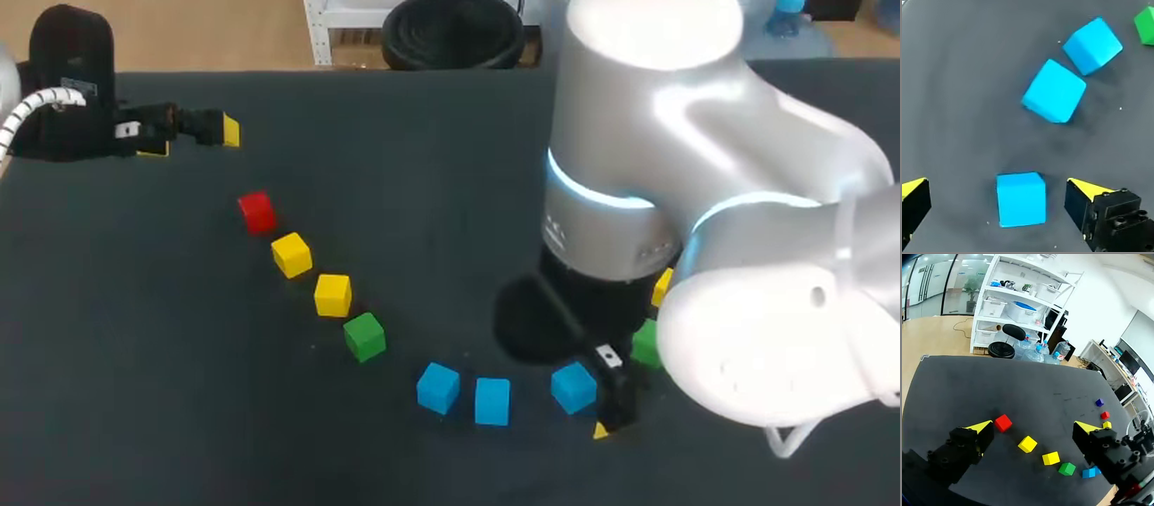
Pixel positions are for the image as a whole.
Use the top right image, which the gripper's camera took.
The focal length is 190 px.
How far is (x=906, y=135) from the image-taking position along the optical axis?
0.421 ft

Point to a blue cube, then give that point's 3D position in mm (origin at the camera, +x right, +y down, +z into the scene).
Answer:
[1020, 200], at (-4, 46, 110)

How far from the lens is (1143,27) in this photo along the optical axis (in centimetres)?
14.5

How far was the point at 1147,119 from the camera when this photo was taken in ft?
0.518

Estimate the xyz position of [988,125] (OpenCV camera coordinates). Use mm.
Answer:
(-29, 0, 137)

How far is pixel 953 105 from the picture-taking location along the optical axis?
0.438ft

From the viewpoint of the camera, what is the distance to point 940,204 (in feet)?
0.437

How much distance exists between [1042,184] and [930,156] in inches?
3.42

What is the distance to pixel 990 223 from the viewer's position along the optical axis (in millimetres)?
139

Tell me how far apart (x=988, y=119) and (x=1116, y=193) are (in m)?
0.100

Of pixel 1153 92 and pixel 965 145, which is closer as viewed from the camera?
pixel 965 145

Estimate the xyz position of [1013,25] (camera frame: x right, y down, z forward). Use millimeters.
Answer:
(-10, -82, 139)

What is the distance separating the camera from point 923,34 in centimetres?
12.8

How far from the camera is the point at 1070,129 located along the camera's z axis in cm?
14.6

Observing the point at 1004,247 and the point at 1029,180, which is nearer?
the point at 1029,180

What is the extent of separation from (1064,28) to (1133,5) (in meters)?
0.104
